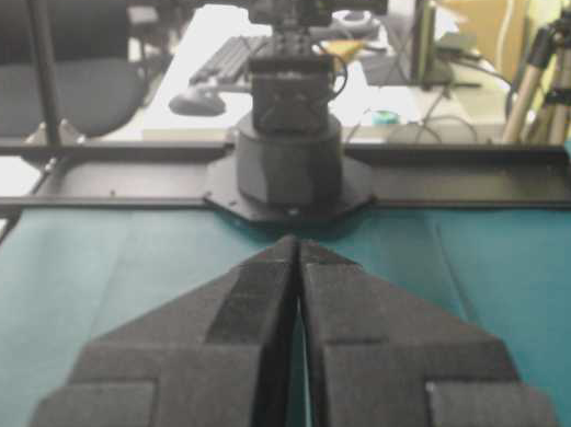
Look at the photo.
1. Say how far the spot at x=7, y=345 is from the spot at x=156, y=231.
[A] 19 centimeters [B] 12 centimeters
[A] 19 centimeters
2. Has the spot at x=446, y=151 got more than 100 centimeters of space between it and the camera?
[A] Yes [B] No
[B] No
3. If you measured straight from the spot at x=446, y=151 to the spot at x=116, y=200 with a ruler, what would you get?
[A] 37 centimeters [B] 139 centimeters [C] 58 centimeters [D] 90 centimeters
[A] 37 centimeters
